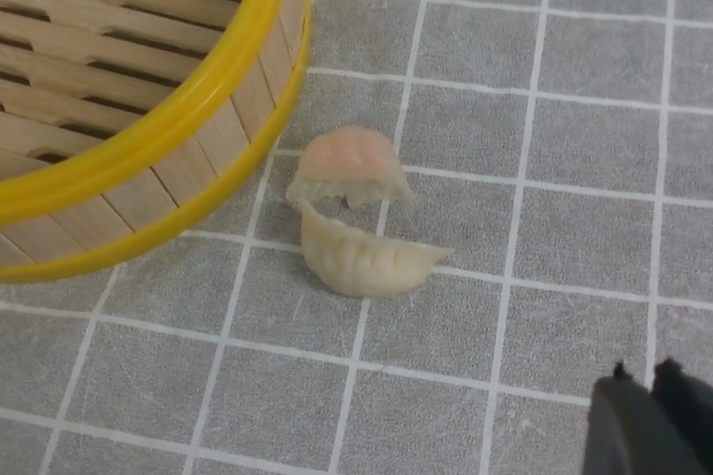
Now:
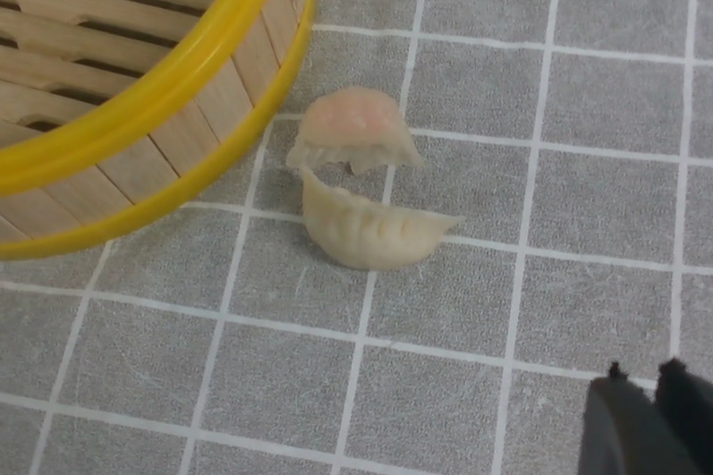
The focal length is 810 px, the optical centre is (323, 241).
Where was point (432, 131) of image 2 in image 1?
[424, 168]
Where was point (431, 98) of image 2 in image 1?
[423, 138]
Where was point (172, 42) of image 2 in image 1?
[175, 82]
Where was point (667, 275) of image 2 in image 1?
[644, 305]
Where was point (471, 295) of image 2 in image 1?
[459, 323]
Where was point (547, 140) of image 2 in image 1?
[531, 179]
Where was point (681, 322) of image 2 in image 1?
[656, 350]
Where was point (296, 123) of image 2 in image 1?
[296, 159]
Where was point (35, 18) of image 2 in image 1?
[46, 57]
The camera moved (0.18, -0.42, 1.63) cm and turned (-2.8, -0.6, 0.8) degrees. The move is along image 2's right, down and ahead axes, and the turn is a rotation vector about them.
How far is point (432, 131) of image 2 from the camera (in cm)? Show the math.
Same point in image 1: (424, 168)
Lens distortion: small
Corrected for the turn = (424, 168) rotated by (2.8, 0.6, -0.8) degrees = (432, 126)
Disparity in y = 126 - 131 = -5 px, too small to triangulate
Depth ≈ 29.5 cm
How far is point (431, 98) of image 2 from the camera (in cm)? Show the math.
Same point in image 1: (423, 138)
Lens distortion: small
Corrected for the turn = (423, 138) rotated by (2.8, 0.6, -0.8) degrees = (431, 96)
Disparity in y = 96 - 98 = -2 px, too small to triangulate
Depth ≈ 30.0 cm
